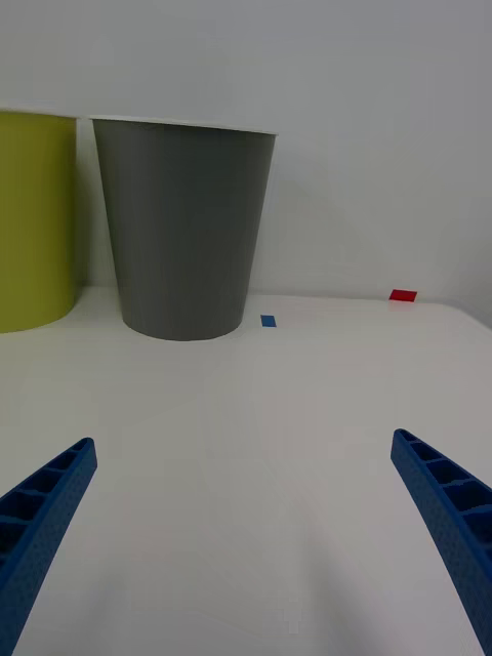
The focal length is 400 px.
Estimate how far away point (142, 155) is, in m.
0.37
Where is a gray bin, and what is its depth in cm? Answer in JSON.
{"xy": [183, 223], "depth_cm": 40.2}
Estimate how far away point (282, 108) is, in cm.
52.5
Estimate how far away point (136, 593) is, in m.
0.21
